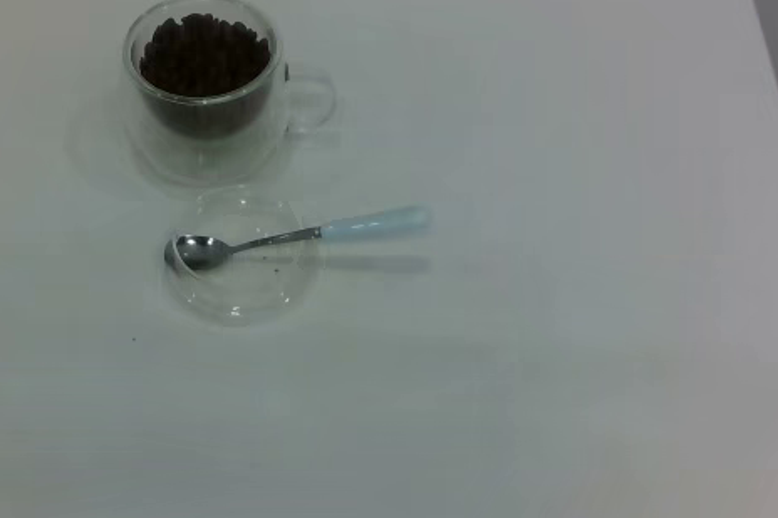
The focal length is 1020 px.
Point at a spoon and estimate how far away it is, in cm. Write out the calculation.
Position in the image: (203, 252)
Edges: (164, 256), (427, 223)
Size in the image = √((427 - 164)² + (256 - 223)²) = 265 px
Actual size ≈ 15.0 cm
Depth = focal length · actual size / size in the image = 1020 · 15.0 / 265 = 57.7 cm
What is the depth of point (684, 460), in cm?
50.4
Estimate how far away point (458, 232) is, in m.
0.581
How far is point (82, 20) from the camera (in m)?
0.682
